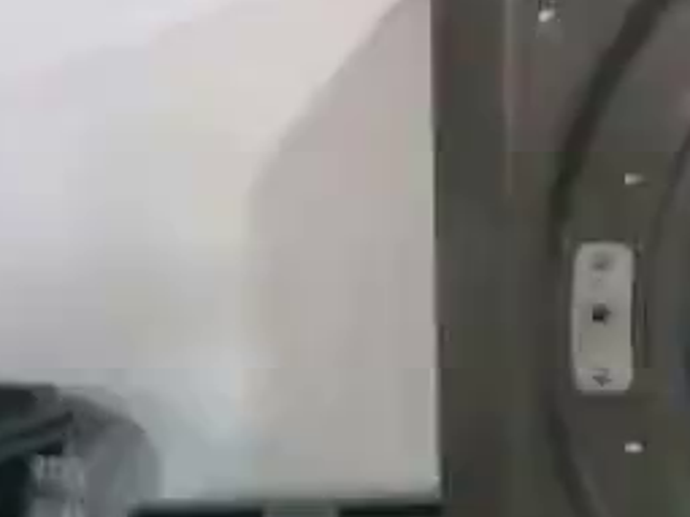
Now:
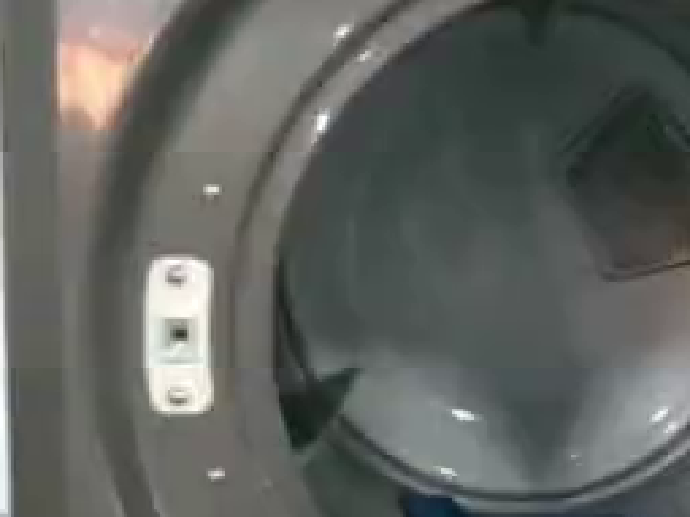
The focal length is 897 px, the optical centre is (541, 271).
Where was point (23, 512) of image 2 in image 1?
[460, 495]
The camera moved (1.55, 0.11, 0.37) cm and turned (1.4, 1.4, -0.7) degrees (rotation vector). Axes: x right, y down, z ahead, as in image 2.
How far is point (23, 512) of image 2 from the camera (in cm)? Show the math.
In image 1: (460, 495)
Lens distortion: small
Without the rotation = (460, 495) rotated by (-1.4, -1.4, 0.7) degrees = (434, 518)
Shift in x = 434 - 23 = 411 px
Pixels from centre = 434 - 541 = -107 px
Depth = (focal length × move right - pixels from centre × move ahead) / shift = (897 × 1.55 - (-107) × 0.37) / 411 = (1390.35 - (-39.59)) / 411 = 1429.94 / 411 = 3.5 cm
